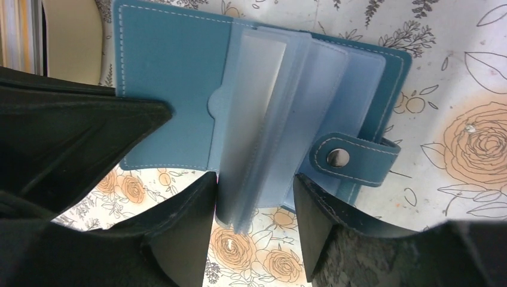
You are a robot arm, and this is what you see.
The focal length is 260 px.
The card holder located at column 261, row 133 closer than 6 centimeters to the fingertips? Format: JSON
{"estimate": true}
